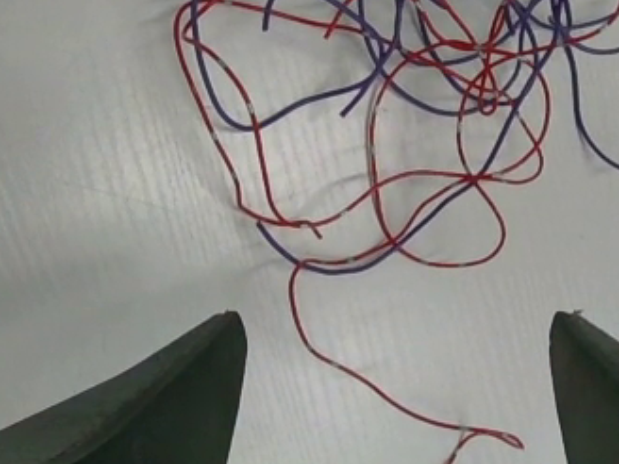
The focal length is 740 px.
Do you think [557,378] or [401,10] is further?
[401,10]

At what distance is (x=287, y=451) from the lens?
0.264 meters

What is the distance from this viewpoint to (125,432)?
92mm

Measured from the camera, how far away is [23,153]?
0.229m

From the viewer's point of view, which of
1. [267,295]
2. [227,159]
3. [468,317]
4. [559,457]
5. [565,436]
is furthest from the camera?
[559,457]

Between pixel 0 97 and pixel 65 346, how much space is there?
3.00 inches

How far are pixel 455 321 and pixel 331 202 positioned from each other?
2.74 inches

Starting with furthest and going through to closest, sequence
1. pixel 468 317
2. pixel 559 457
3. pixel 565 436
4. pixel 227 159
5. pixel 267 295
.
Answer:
1. pixel 559 457
2. pixel 468 317
3. pixel 267 295
4. pixel 227 159
5. pixel 565 436

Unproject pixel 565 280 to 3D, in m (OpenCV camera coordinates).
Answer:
(0.108, 0.020, 0.301)

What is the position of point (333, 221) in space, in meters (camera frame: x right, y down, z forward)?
(0.008, -0.003, 0.249)

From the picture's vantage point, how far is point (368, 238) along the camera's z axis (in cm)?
26.9

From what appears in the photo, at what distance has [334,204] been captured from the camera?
264mm

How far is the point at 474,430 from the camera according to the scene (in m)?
0.291

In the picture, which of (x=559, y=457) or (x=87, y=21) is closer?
(x=87, y=21)

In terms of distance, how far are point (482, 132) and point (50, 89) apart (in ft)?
0.500

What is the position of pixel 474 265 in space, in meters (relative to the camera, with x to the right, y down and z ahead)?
(0.065, 0.013, 0.284)

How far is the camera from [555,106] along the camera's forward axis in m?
0.294

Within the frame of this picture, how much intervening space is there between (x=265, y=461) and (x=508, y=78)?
17.1 centimetres

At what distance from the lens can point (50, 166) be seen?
0.232m

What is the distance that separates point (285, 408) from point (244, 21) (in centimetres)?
13.3

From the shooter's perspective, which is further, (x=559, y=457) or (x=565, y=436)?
(x=559, y=457)

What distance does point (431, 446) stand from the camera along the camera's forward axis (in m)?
0.284

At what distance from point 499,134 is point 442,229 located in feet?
0.144
